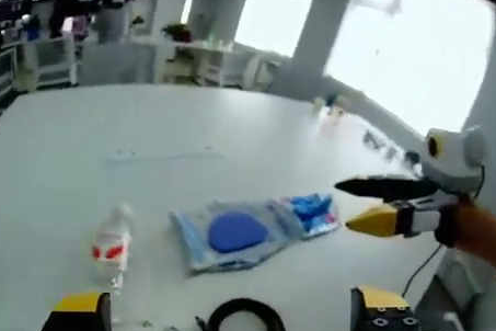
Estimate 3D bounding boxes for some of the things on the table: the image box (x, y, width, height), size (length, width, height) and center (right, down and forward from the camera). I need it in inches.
1. blue wipes package: [170, 194, 169, 79]; [14.1, 5.0, 1.1]; [1.9, 4.2, 16.8] in

